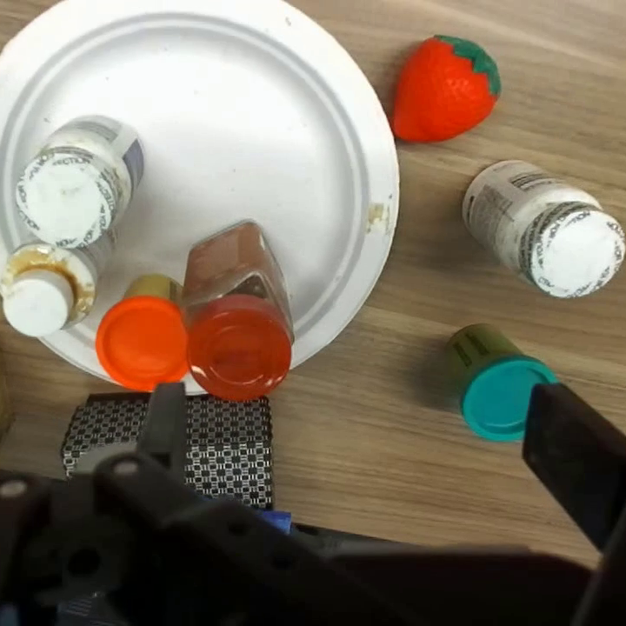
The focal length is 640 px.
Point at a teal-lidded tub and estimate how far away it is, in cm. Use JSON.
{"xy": [501, 395], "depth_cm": 33.8}
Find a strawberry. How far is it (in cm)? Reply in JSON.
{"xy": [442, 94], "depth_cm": 28.2}
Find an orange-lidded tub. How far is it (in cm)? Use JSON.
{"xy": [142, 343], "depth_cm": 31.9}
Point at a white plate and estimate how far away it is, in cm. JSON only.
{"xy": [217, 105], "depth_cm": 32.0}
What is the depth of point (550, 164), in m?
0.337
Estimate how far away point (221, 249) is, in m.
0.316
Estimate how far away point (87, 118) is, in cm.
30.5
